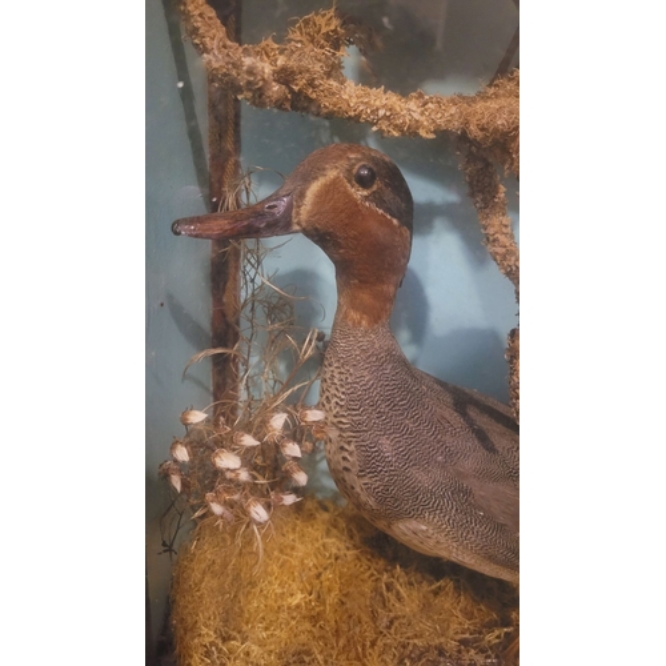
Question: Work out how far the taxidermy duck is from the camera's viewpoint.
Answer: around 32.1 centimetres

